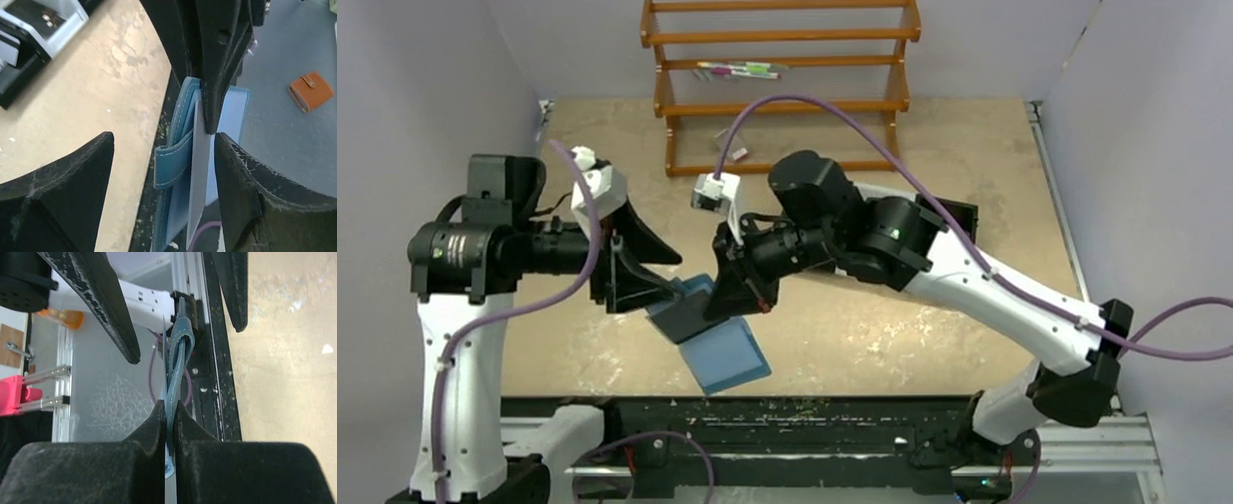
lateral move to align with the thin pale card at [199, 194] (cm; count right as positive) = 2.1
